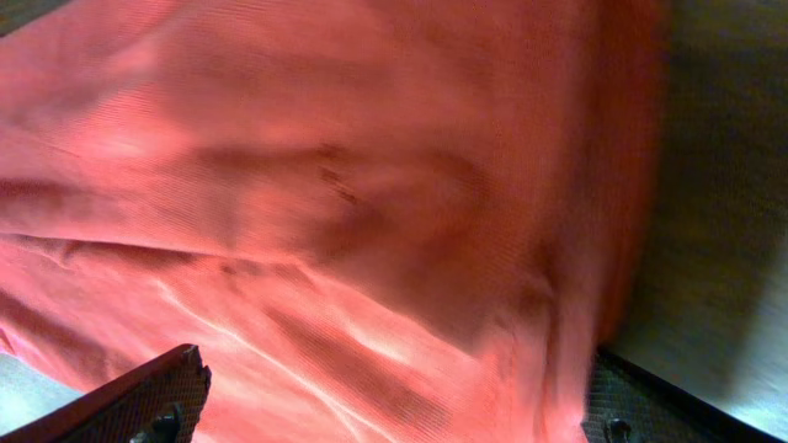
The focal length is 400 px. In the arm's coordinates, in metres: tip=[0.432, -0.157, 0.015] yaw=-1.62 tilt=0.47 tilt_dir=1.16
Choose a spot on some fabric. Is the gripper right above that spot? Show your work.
Fabric: pixel (326, 183)
Going straight down, the gripper lands at: (417, 331)
Gap right in the image ~ -0.031 m
Gap up in the image ~ 0.038 m
Image right, in the arm's axes = (cos(yaw), sin(yaw)) = (cos(-1.62), sin(-1.62)) = (-0.049, -0.999)
Image up, in the arm's axes = (-sin(yaw), cos(yaw)) = (0.999, -0.049)
Move = gap right * image right + gap up * image up = -0.031 * (-0.049, -0.999) + 0.038 * (0.999, -0.049) = (0.039, 0.029) m
Target = tip + move = (0.432, -0.157) + (0.039, 0.029) = (0.471, -0.128) m
Distance to move = sqrt(0.039**2 + 0.029**2) = 0.049 m
Lined up (within 0.02 m)? 0.049 >= 0.02, so no
